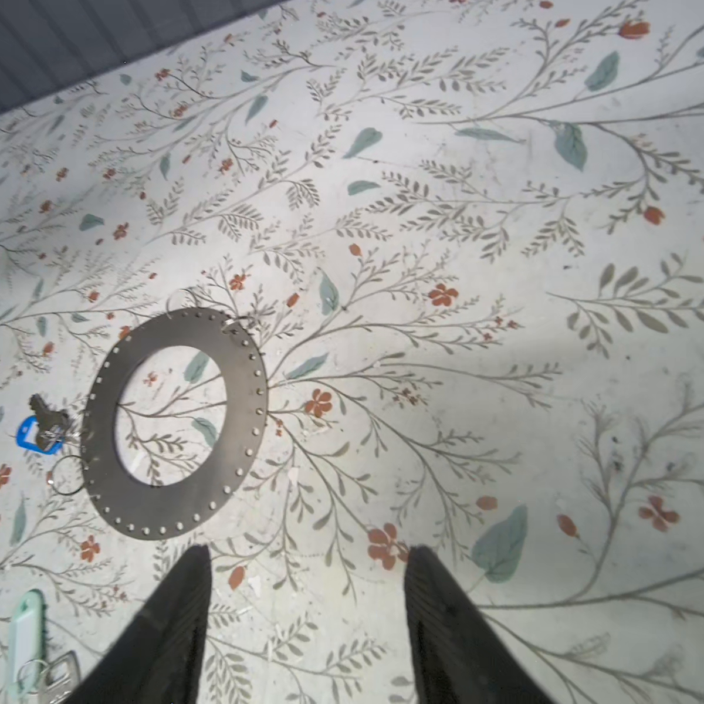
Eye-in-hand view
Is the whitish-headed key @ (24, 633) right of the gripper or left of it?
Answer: Left.
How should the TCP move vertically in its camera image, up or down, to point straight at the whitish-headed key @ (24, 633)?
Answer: Down.
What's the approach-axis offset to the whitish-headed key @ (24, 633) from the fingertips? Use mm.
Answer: ~74 mm.
